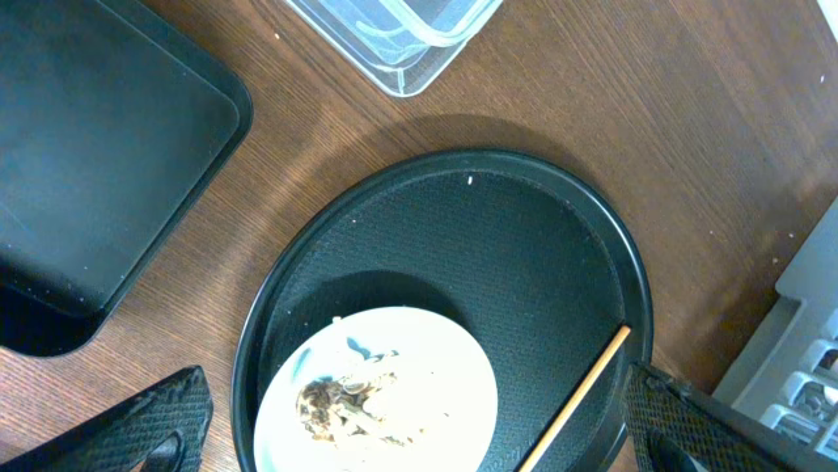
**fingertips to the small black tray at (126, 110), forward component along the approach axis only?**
About 19.3cm.

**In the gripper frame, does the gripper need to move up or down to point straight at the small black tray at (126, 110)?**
Up.

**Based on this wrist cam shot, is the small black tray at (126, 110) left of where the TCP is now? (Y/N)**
Y.

